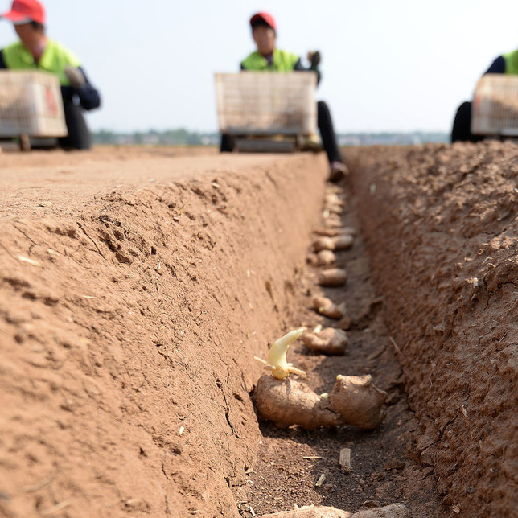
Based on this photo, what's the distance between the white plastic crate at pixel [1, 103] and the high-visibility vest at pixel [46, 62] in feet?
Approx. 1.0 feet
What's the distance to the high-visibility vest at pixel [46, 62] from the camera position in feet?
Approx. 9.0 feet
